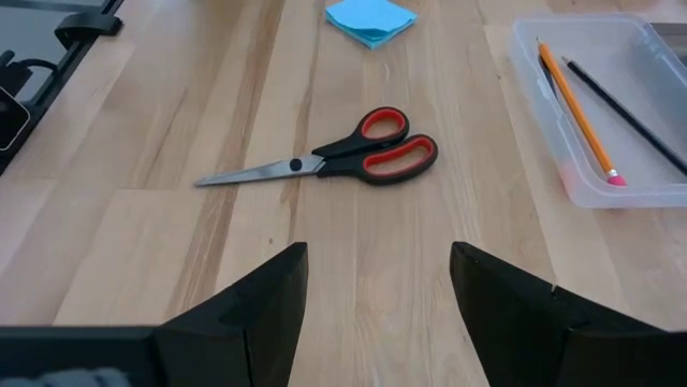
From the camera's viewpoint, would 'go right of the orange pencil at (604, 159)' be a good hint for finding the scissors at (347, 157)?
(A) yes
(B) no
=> B
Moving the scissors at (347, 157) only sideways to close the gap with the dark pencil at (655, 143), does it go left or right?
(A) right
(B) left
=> A
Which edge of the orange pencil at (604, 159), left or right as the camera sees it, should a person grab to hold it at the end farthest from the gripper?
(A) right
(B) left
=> A
